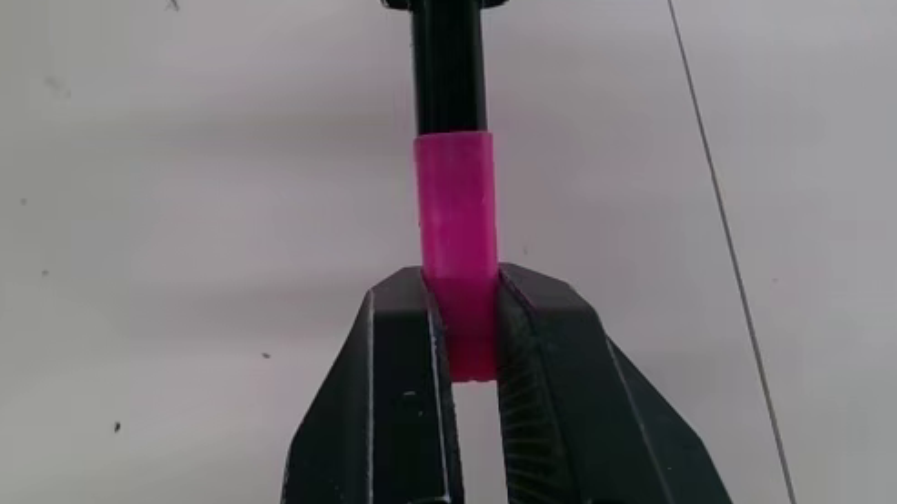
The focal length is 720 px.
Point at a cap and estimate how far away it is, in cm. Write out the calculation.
Location: (455, 250)
Opposite edges: (453, 133), (467, 379)
Apparent size = √((467 − 453)² + (379 − 133)²) = 246 px
Actual size ≈ 3.2 cm
Distance from the camera = focal length × actual size / apparent size = 720 × 3.2 / 246 = 9.4 cm
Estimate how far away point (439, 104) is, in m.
0.096
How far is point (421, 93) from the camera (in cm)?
9.7
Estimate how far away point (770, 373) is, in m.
0.218
